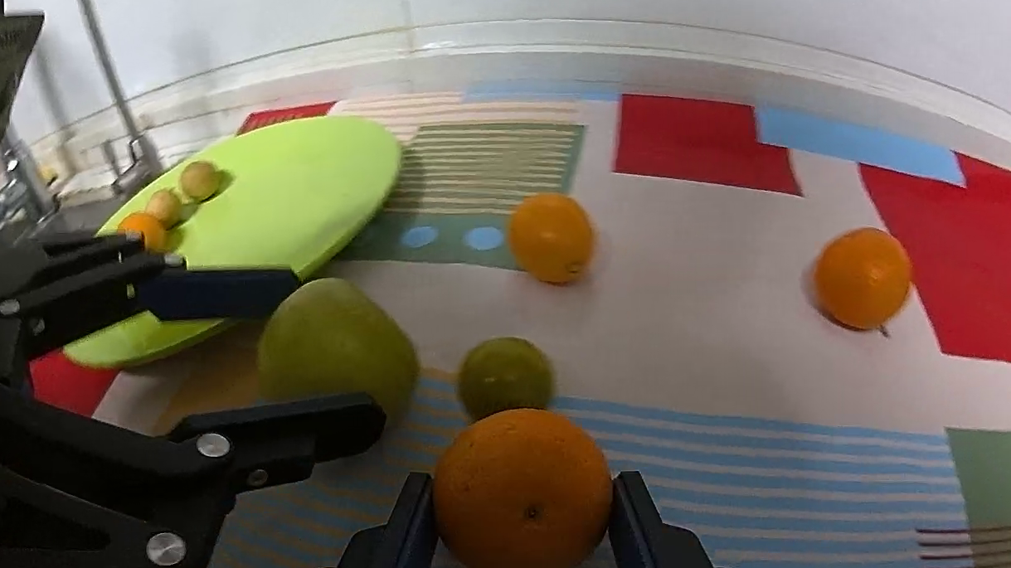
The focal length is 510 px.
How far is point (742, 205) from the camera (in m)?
0.23
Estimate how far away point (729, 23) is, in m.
0.26
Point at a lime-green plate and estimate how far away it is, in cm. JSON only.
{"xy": [301, 186], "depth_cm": 26.4}
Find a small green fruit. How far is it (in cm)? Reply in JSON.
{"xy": [504, 373], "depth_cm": 14.2}
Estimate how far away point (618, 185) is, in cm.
24.7
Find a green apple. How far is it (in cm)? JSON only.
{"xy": [329, 340], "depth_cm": 12.6}
